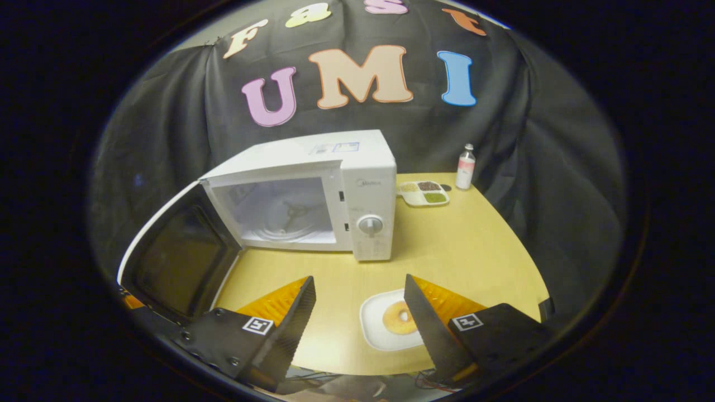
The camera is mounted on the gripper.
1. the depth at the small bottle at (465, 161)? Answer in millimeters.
540 millimetres
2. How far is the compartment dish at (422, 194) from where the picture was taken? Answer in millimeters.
594 millimetres
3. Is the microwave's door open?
Yes, it's wide open.
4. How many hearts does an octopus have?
An octopus has three hearts.
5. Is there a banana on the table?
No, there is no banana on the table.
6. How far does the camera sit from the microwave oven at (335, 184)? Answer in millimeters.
303 millimetres
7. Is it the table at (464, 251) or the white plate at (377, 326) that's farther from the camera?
the table
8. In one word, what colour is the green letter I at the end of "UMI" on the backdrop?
Blue
